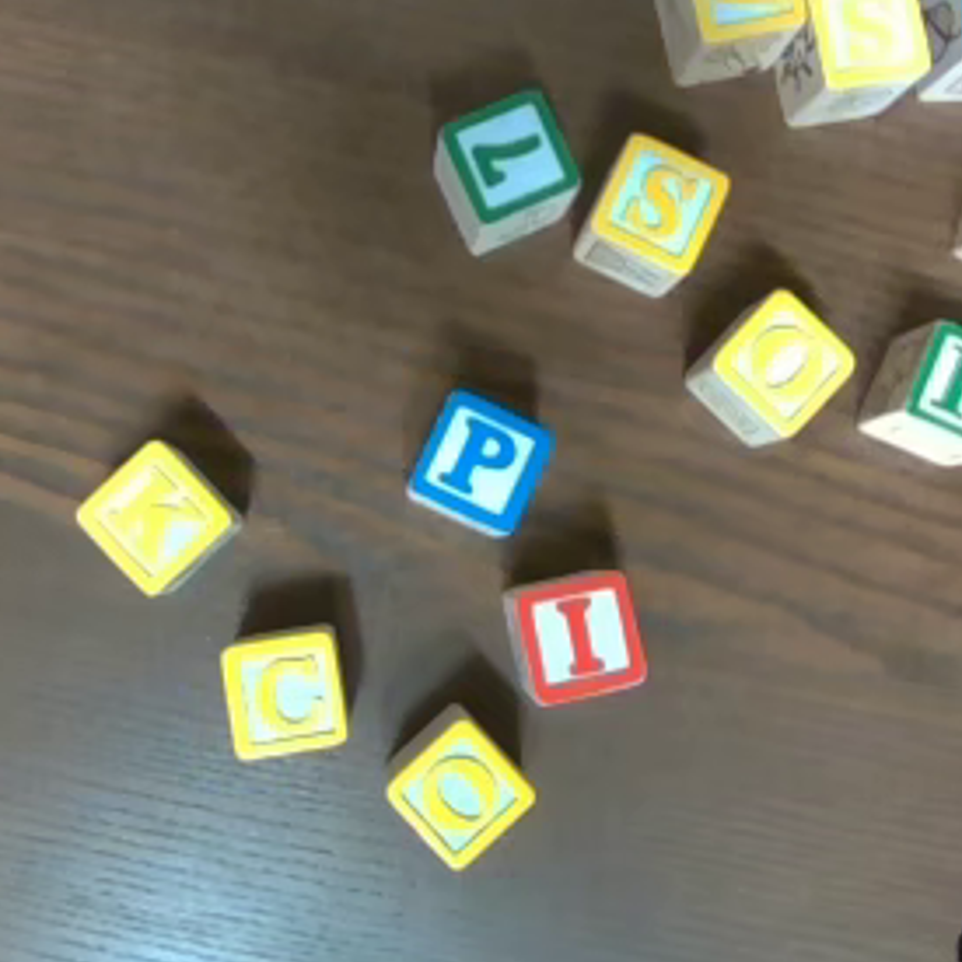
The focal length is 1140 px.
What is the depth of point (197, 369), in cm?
32.8
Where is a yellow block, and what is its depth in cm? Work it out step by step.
Position in the image: (281, 669)
Edge pixels: (275, 633), (294, 754)
Size in the image = sqrt((294 - 275)**2 + (754 - 633)**2) = 122 px
Physical size ~ 3.2 cm
Distance from the camera = focal length * physical size / size in the image = 1140 * 3.2 / 122 = 29.9 cm
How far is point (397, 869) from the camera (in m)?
0.33
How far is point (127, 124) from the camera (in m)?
0.33
